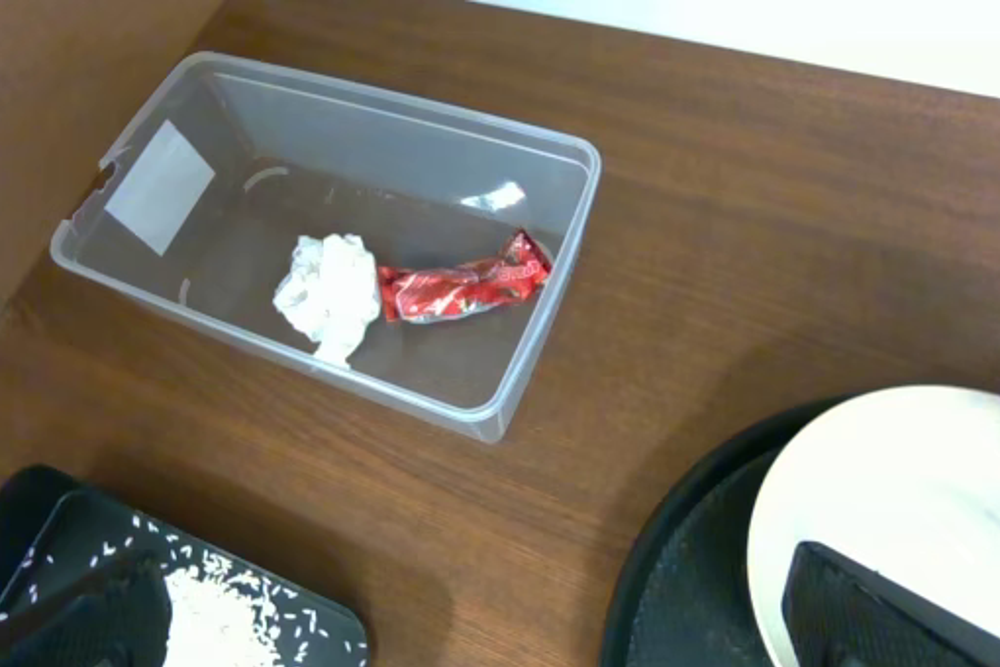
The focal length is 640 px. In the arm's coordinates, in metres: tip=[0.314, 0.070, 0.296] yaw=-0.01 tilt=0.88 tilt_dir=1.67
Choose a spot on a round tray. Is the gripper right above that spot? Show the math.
Round tray: pixel (683, 648)
Going straight down, the gripper lands at: (549, 622)
Error right in the picture ≈ 0.074 m
Error up in the picture ≈ -0.014 m
Picture right, in the arm's axes = (cos(yaw), sin(yaw)) = (cos(-0.01), sin(-0.01)) = (1.000, -0.010)
Picture up, in the arm's axes = (-sin(yaw), cos(yaw)) = (0.010, 1.000)
Move = error right · picture right + error up · picture up = 0.074 · (1.000, -0.010) + (-0.014) · (0.010, 1.000) = (0.074, -0.015) m
Target = tip + move = (0.314, 0.070) + (0.074, -0.015) = (0.388, 0.055) m
Distance to move = √(0.074² + (-0.015)²) = 0.076 m
Lined up (within 0.02 m)? 0.076 ≥ 0.02, so no
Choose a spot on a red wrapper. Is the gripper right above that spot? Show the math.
Red wrapper: pixel (451, 293)
Going straight down, the gripper lands at: (549, 622)
Error right in the picture ≈ -0.057 m
Error up in the picture ≈ 0.203 m
Picture right, in the arm's axes = (cos(yaw), sin(yaw)) = (cos(-0.01), sin(-0.01)) = (1.000, -0.010)
Picture up, in the arm's axes = (-sin(yaw), cos(yaw)) = (0.010, 1.000)
Move = error right · picture right + error up · picture up = -0.057 · (1.000, -0.010) + 0.203 · (0.010, 1.000) = (-0.055, 0.204) m
Target = tip + move = (0.314, 0.070) + (-0.055, 0.204) = (0.259, 0.274) m
Distance to move = √((-0.055)² + 0.204²) = 0.211 m
Lined up (within 0.02 m)? 0.211 ≥ 0.02, so no
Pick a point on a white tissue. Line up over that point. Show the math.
White tissue: pixel (326, 301)
Going straight down, the gripper lands at: (549, 622)
Error right in the picture ≈ -0.146 m
Error up in the picture ≈ 0.206 m
Picture right, in the arm's axes = (cos(yaw), sin(yaw)) = (cos(-0.01), sin(-0.01)) = (1.000, -0.010)
Picture up, in the arm's axes = (-sin(yaw), cos(yaw)) = (0.010, 1.000)
Move = error right · picture right + error up · picture up = -0.146 · (1.000, -0.010) + 0.206 · (0.010, 1.000) = (-0.144, 0.207) m
Target = tip + move = (0.314, 0.070) + (-0.144, 0.207) = (0.170, 0.277) m
Distance to move = √((-0.144)² + 0.207²) = 0.252 m
Lined up before moving (within 0.02 m)? 0.252 ≥ 0.02, so no
